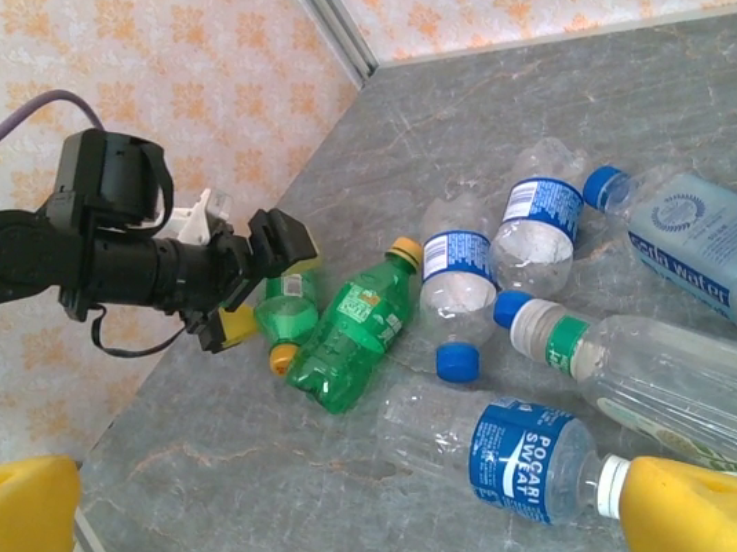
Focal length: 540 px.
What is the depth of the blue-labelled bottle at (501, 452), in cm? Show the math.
Real size ≈ 6.0 cm
Edges: (489, 502), (515, 399)
Apparent size = √((515 − 489)² + (502 − 399)²) = 106 px
Distance from the camera = focal length × real size / apparent size = 540 × 6.0 / 106 = 30.6 cm
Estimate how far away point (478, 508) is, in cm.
34.5
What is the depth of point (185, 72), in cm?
69.8
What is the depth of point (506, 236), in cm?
39.8
